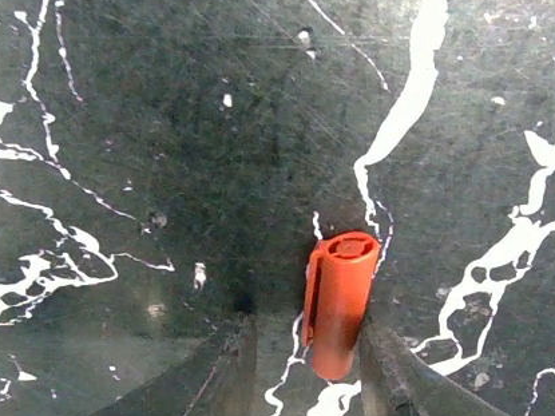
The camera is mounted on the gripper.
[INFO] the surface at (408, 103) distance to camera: 0.118 meters
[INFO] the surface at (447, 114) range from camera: 0.120 meters
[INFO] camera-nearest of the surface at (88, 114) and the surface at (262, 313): the surface at (88, 114)
